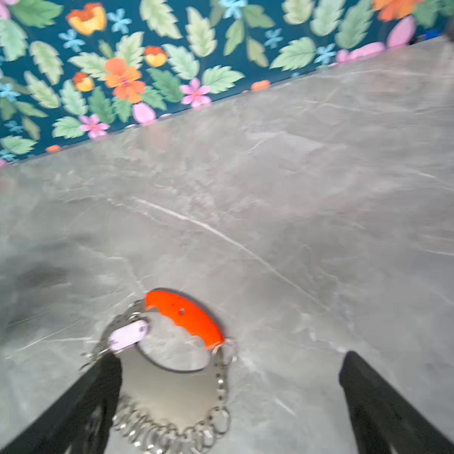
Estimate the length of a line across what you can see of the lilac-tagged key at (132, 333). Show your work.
Physical size ~ 5.4 cm
Opposite edges: (108, 344), (148, 326)
Apparent size = sqrt((148 - 108)**2 + (344 - 326)**2) = 44 px
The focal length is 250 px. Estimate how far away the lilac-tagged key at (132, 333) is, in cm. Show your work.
Distance = focal length * physical size / apparent size = 250 * 5.4 / 44 = 30.7 cm
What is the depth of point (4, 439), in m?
0.06
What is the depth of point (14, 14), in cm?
41.0
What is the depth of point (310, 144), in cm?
38.1
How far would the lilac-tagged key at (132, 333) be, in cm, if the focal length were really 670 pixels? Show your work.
Distance = focal length * physical size / apparent size = 670 * 5.4 / 44 = 82.2 cm
